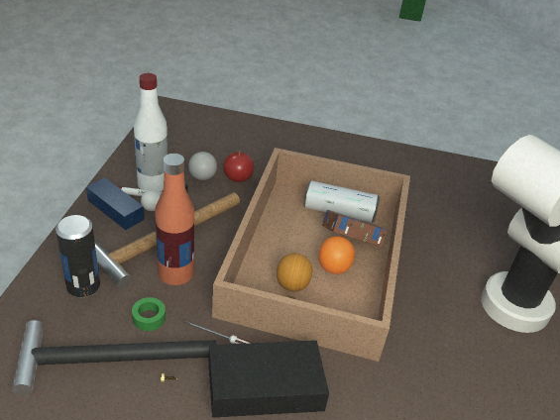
pixel (239, 310) distance from lens (centimetres):
93.8
distance the can near (341, 201) to pixel (253, 346) (centimetres):
36.9
pixel (369, 357) depth from viewpoint (centimetres):
93.2
the box near (267, 378) z-depth (centimetres):
83.7
